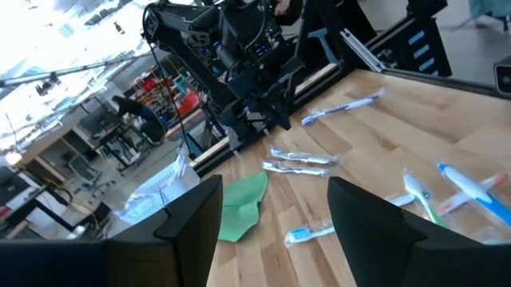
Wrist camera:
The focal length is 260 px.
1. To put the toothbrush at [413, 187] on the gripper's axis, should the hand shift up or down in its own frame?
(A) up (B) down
(B) down
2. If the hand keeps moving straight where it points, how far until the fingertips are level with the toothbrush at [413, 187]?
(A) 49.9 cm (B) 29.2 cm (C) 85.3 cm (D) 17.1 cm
(D) 17.1 cm
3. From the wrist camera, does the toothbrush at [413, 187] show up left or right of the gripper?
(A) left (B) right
(B) right
